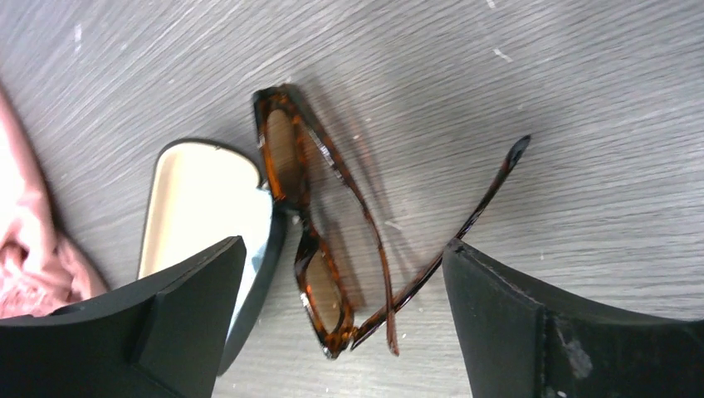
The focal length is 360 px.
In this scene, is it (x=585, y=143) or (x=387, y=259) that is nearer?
(x=585, y=143)

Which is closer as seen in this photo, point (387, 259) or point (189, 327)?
point (189, 327)

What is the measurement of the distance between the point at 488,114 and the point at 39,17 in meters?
0.377

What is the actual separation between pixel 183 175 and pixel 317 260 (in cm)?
9.4

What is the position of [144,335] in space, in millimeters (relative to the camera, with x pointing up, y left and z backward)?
(-29, 45, -79)

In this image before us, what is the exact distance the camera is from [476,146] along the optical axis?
0.159 meters

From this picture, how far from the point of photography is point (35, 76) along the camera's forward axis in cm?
33.9

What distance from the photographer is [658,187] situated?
0.131m

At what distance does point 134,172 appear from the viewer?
0.304 m

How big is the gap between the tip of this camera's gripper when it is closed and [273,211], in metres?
0.054

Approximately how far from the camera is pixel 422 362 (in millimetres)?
211

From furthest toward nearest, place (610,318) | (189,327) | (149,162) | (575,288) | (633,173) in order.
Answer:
(149,162)
(575,288)
(633,173)
(189,327)
(610,318)

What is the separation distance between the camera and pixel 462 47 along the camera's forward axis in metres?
0.149

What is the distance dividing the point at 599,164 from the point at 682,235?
0.038 meters

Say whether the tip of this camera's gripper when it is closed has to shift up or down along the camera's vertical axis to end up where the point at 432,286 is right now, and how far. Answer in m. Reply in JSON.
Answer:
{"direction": "down", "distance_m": 0.026}

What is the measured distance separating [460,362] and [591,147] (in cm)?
12.9

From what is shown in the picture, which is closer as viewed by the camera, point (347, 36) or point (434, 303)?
point (347, 36)

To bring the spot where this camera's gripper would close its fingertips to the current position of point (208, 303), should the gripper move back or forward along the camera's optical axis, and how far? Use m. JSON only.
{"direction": "back", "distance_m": 0.035}

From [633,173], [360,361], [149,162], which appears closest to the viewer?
[633,173]

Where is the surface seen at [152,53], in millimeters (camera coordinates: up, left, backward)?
(104, 135, -246)

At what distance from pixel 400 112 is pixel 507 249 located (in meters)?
0.081

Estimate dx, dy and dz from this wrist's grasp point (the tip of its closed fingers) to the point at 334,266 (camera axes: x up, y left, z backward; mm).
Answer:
(-20, 5, -65)

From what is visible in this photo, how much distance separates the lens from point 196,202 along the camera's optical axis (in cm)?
22.3

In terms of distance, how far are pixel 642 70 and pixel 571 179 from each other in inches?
1.73

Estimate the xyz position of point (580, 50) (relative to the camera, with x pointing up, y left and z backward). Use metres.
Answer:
(0.056, -0.085, -0.130)

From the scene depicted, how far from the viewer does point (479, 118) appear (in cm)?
15.5

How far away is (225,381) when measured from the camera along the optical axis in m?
0.336
